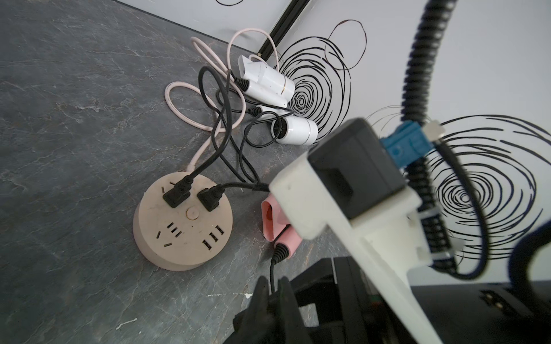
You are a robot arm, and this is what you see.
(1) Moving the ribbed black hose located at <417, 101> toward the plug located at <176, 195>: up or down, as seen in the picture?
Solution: down
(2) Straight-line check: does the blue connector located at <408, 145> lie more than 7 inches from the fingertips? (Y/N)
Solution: N
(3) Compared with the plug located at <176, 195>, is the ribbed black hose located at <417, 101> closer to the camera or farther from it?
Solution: closer
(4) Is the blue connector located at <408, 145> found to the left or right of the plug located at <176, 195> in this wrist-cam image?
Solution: right
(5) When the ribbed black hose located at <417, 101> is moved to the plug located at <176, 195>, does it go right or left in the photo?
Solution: left
